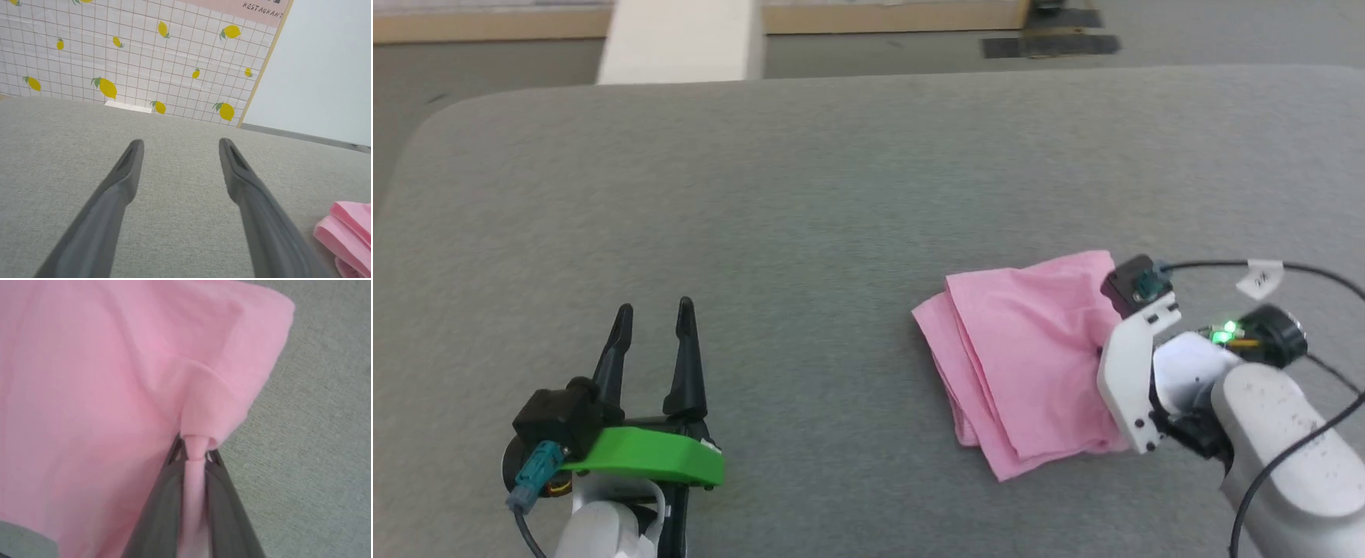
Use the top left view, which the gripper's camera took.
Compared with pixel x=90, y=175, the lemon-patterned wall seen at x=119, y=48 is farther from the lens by 546 millimetres.
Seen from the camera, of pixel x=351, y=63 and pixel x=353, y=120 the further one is pixel x=353, y=120.
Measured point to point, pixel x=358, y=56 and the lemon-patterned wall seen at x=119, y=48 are 1261 millimetres apart.
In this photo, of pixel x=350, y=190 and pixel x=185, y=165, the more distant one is pixel x=350, y=190.
